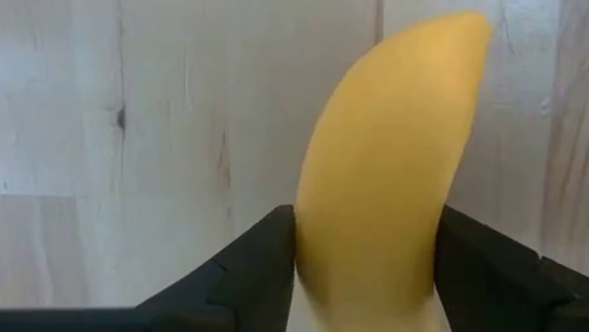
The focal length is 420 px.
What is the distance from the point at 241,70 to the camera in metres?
0.12

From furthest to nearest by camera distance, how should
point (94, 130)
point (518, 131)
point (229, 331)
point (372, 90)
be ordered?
point (94, 130), point (518, 131), point (372, 90), point (229, 331)

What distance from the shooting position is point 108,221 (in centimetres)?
13.7

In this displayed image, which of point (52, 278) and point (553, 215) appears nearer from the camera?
point (553, 215)

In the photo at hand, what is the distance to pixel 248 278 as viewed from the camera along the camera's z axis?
68 mm

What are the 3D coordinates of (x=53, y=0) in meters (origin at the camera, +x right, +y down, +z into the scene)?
(-0.070, -0.049, 0.124)

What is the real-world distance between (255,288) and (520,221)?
0.08 metres

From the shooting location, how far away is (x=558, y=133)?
0.338 ft

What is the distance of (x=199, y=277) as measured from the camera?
0.227ft

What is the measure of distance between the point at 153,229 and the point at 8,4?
0.08 metres

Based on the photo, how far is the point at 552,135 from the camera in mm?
104

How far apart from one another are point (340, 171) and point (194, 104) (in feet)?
0.18

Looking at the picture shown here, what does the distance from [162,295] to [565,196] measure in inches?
3.98

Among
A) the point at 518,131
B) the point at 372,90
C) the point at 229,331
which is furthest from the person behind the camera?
the point at 518,131

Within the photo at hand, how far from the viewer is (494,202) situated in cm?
11.0

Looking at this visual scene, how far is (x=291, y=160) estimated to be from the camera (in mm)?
120

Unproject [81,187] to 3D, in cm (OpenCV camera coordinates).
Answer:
(-6.7, 0.7, 13.6)

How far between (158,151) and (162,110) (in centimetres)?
1.3

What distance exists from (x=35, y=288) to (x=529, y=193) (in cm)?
16.0

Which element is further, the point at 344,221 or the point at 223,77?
the point at 223,77

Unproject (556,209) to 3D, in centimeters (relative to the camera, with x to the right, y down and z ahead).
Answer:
(7.0, 1.2, 10.7)

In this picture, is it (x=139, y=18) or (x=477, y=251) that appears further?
(x=139, y=18)

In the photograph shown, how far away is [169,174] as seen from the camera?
129 millimetres
